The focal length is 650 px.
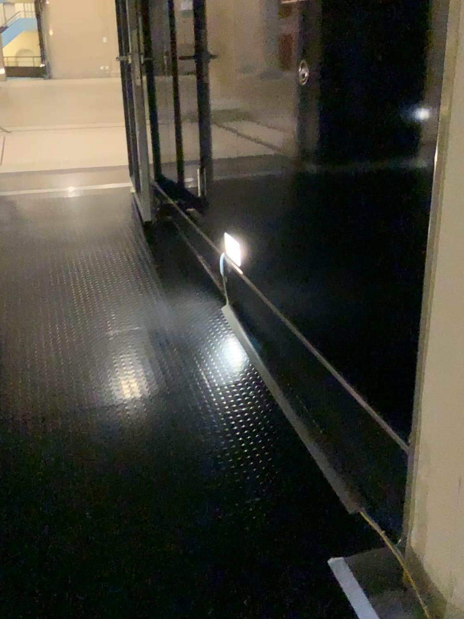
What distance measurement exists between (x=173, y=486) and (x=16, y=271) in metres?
2.23

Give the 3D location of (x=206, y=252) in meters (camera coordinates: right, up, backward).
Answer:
(-0.15, 0.33, -3.82)

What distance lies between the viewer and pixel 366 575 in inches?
75.6

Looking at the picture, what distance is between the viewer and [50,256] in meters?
4.20

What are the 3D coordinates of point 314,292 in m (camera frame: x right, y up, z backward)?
(0.30, 0.06, -2.34)

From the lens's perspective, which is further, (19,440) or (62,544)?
(19,440)

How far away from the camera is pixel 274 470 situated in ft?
7.38

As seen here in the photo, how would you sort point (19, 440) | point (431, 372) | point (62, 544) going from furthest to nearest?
point (19, 440) → point (62, 544) → point (431, 372)

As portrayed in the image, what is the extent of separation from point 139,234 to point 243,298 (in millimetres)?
1524

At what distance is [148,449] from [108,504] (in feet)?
0.98

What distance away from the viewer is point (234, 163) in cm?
431

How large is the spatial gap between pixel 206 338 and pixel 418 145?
1708 millimetres

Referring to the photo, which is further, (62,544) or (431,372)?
(62,544)

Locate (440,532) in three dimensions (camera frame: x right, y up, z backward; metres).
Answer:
(0.56, -0.60, -1.77)

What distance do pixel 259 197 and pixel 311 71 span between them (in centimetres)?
66

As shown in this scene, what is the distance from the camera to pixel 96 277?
382 centimetres

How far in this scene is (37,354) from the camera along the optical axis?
2.99m

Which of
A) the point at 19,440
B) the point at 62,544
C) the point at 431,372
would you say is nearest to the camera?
the point at 431,372

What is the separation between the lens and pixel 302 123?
230 cm

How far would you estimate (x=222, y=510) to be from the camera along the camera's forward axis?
2.08 metres

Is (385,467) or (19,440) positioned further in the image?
(19,440)

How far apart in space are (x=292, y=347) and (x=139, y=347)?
2.49ft

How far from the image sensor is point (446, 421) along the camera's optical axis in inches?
66.2
